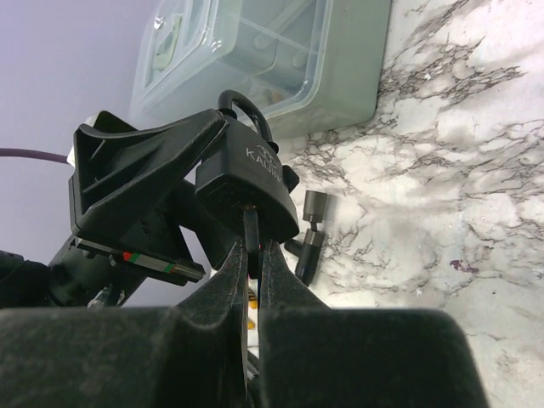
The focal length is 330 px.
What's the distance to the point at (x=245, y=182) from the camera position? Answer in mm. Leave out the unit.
143
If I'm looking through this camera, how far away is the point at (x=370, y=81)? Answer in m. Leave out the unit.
0.383
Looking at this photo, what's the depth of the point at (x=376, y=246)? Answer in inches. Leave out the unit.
14.7
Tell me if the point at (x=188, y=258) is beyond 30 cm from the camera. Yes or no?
no
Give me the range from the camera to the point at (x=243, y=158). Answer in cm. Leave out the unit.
15.1
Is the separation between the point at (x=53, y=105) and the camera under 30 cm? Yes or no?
no
